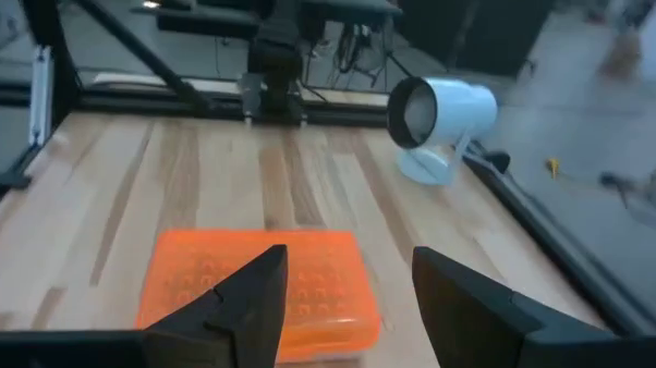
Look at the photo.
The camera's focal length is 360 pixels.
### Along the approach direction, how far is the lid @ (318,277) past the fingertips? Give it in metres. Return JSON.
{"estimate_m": 0.193}

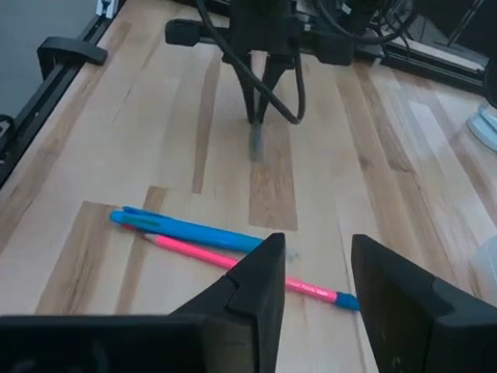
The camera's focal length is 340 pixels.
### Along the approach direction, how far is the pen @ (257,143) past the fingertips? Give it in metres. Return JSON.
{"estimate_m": 0.265}

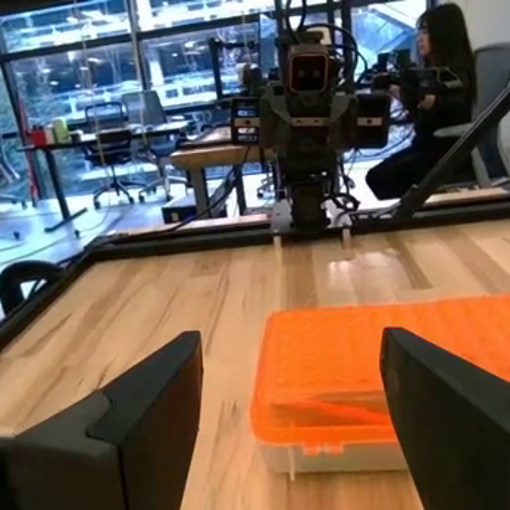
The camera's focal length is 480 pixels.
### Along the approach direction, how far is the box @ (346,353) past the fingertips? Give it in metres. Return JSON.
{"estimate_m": 0.187}

